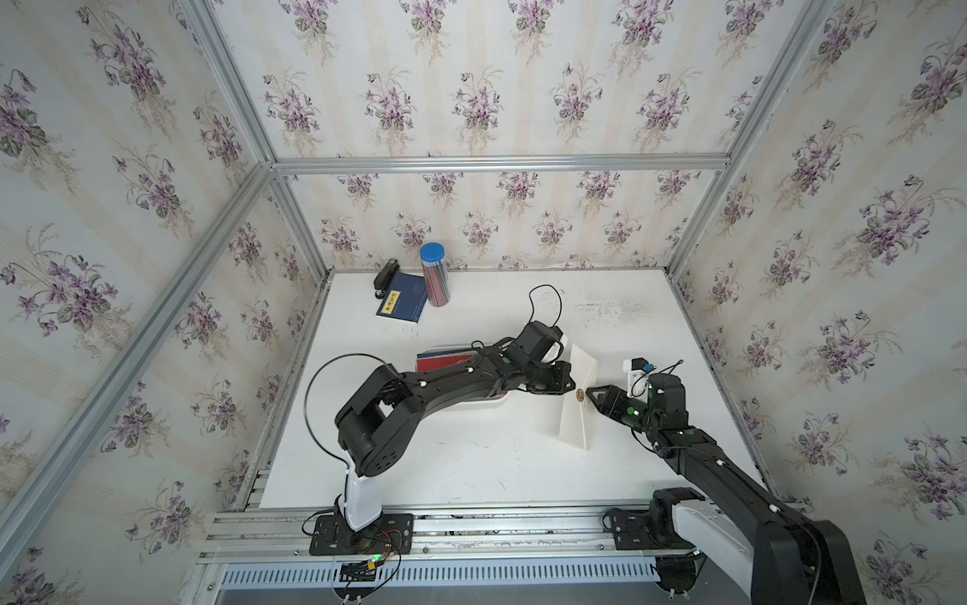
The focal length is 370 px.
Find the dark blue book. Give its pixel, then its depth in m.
(406, 295), 1.154 m
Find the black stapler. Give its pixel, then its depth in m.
(383, 279), 1.146 m
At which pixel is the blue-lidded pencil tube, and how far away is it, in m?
(433, 256), 0.997 m
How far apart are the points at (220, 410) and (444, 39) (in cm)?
93.3
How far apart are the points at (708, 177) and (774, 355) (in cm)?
50.2
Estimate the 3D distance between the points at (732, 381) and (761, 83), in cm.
73.7
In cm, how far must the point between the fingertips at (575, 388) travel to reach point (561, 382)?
11.0
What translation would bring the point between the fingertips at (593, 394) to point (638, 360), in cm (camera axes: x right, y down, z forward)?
8.1, -9.1, -6.9
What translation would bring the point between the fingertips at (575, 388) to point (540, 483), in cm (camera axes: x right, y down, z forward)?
-8.1, 20.6, -1.5
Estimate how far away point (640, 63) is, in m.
0.827
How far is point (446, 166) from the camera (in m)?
0.985
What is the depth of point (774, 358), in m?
0.867
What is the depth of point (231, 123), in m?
0.833
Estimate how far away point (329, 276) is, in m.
1.245
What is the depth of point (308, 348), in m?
1.058
